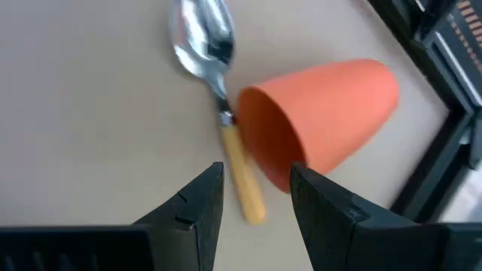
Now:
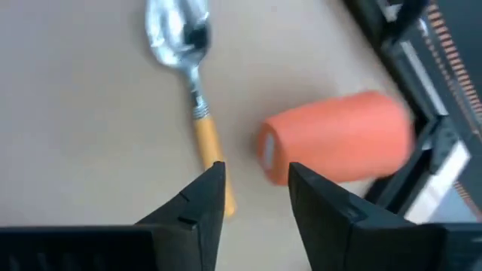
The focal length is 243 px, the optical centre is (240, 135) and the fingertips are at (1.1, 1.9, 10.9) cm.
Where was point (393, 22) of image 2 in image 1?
[424, 12]
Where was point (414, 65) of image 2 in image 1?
[448, 56]
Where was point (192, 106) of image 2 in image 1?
[219, 116]
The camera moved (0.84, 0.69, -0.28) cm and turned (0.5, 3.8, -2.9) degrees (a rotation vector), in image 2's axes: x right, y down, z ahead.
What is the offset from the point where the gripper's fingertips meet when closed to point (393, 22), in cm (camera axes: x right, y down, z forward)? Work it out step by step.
Match in image 1: (424, 12)
Lens distortion: small
Corrected for the turn = (424, 12) rotated by (-0.5, -3.8, 2.9) degrees = (405, 29)
Disparity in x = 405 - 393 = 12 px
Pixels from centre = 405 - 240 = 165 px
Depth = (focal length * move right - pixels from centre * move ahead) / disparity = (243 * 0.84 - 165 * (-0.28)) / 12 = (204.12 - (-46.2)) / 12 = 250.32 / 12 = 20.9 cm
Right of the camera ≈ 13.4 cm
Down from the camera ≈ -9.9 cm
From the fingertips = (right, down, depth) - fingertips = (13.4, -9.9, 20.9) - (1.1, 1.9, 10.9) = (12.3, -11.8, 10.0) cm
Between the fingers? no
